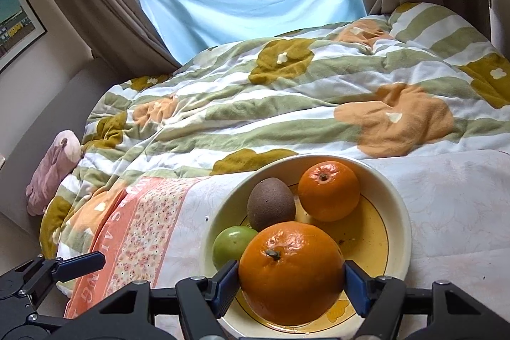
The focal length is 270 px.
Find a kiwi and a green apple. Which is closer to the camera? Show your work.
Kiwi: pixel (271, 204), depth ≈ 25.8 cm
Green apple: pixel (230, 243), depth ≈ 22.6 cm
Depths: 22.6 < 25.8
Closer: green apple
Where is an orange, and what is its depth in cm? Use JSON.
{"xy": [328, 192], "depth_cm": 23.6}
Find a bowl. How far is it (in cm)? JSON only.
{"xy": [399, 201], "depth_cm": 21.9}
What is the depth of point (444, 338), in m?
0.05
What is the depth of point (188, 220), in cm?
34.3
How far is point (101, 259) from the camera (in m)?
0.20
